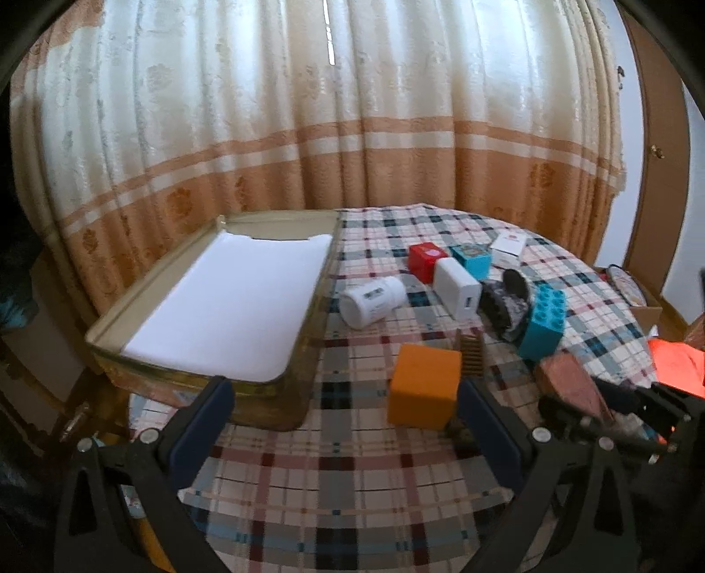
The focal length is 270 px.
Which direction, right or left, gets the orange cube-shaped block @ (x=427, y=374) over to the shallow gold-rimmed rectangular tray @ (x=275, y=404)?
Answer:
left
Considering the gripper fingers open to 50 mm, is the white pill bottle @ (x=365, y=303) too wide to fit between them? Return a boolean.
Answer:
False
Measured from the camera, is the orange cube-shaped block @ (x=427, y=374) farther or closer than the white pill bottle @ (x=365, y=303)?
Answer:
closer
